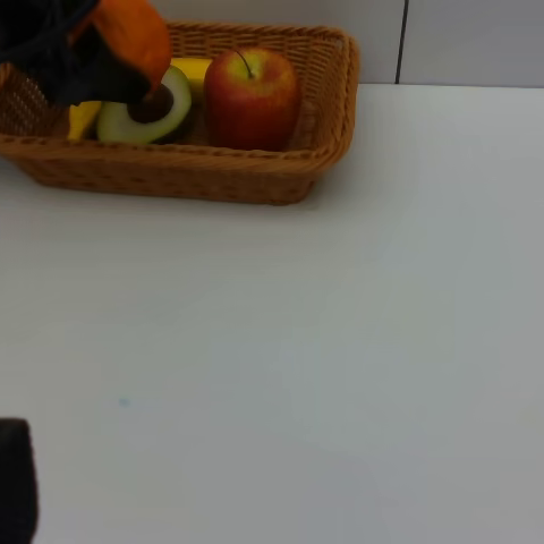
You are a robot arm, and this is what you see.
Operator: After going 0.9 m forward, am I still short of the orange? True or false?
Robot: False.
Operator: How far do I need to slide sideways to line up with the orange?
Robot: It comes to 0.09 m to the left.
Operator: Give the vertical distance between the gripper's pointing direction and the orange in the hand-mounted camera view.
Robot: The orange is 0.04 m up.
